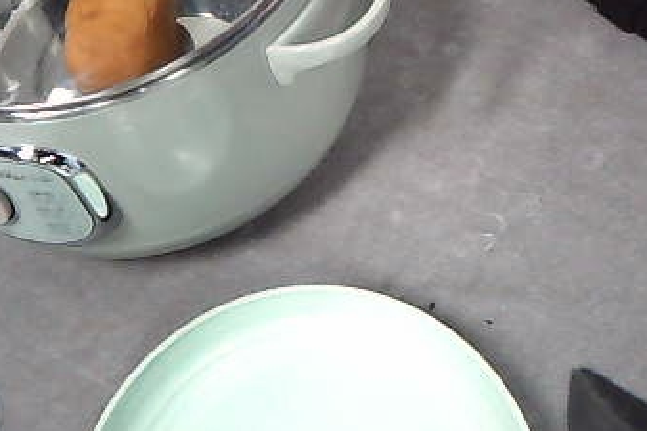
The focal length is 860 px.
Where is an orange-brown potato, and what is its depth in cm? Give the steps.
Location: (123, 33)
Edge pixels: (66, 34), (174, 7)
Apparent size = √((174 − 66)² + (34 − 7)²) = 111 px
Physical size ≈ 5.8 cm
Distance from the camera = focal length × physical size / apparent size = 860 × 5.8 / 111 = 44.9 cm
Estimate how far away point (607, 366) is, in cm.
38.8
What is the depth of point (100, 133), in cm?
36.0
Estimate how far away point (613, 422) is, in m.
0.109
